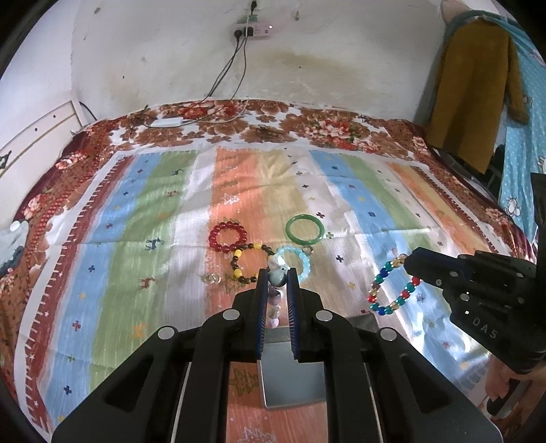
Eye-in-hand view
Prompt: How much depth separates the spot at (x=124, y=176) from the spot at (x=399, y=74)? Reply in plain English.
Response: 358 mm.

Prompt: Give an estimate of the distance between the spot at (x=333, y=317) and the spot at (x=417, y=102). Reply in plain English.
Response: The distance is about 1514 mm.

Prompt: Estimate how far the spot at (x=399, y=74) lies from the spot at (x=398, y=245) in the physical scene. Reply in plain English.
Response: That's roughly 1125 mm.

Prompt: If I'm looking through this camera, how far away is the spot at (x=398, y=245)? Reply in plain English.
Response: Close to 412 mm.

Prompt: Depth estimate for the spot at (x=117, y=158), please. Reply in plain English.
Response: That's 546 mm.

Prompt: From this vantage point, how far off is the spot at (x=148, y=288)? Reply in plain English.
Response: 272 mm, roughly.

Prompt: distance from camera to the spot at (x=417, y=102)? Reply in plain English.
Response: 965 mm, roughly.

